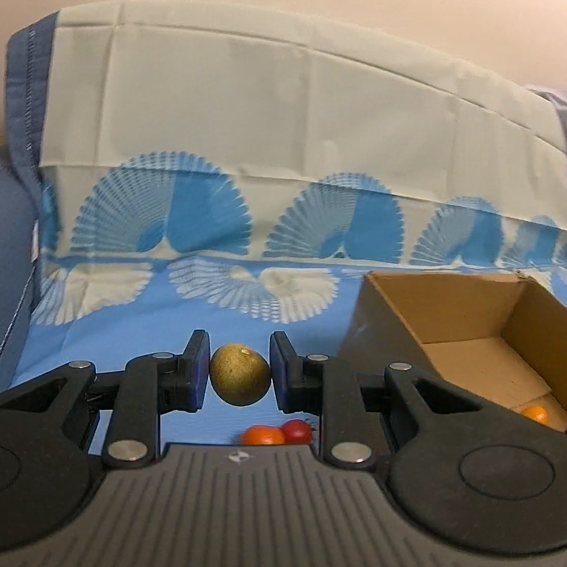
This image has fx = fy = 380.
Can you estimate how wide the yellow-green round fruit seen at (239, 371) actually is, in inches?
around 0.9 inches
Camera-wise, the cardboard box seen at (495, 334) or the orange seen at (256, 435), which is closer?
the orange
